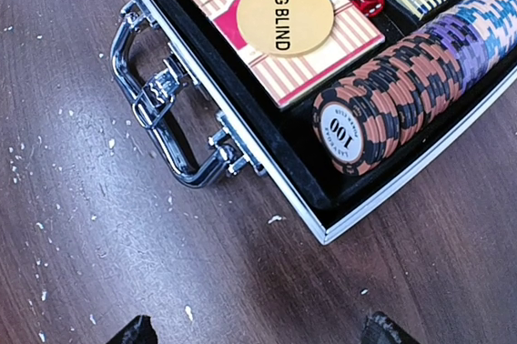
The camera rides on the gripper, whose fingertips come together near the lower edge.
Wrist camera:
**how far is the case handle seen at <152, 99> in front of gripper along the direction its pointing
Give it in centimeters. A rough figure will do. Leave out the unit.**
8

**how far is the yellow disc seen at <285, 15> in front of gripper along the direction its pointing
Give it in centimeters. A rough figure will do. Leave out the unit.**
9

**Quick one: is the case handle seen at <152, 99> leftward of the tool tip? Yes or no?**
Yes

**To center the yellow disc seen at <285, 15> on the gripper's axis, what sideways and vertical motion is required? Give it in centimeters. A rough figure will do. Leave out the unit. Count right and up as positive.**
+1, +10

